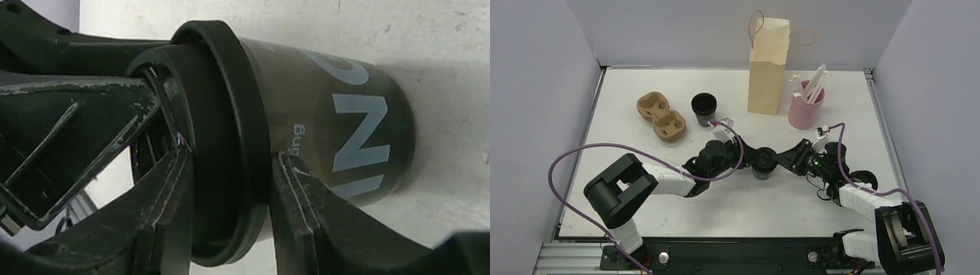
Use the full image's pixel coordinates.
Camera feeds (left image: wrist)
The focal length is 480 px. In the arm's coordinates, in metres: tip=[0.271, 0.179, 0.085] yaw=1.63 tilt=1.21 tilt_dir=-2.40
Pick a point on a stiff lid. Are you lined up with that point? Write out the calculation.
Stiff lid: at (216, 69)
Going straight down, the gripper lands at: (375, 131)
Offset right in the image: about -0.007 m
Offset up in the image: about 0.024 m
Image right, in the arm's axes = (cos(yaw), sin(yaw)) = (cos(1.63), sin(1.63)) = (-0.059, 0.998)
Image up, in the arm's axes = (-sin(yaw), cos(yaw)) = (-0.998, -0.059)
Move = offset right * image right + offset up * image up = -0.007 * (-0.059, 0.998) + 0.024 * (-0.998, -0.059) = (-0.024, -0.008) m
Target = tip + move = (0.271, 0.179) + (-0.024, -0.008) = (0.247, 0.171) m
Distance to move = sqrt((-0.024)^2 + (-0.008)^2) = 0.025 m
Lined up (within 0.02 m)? 0.025 >= 0.02, so no
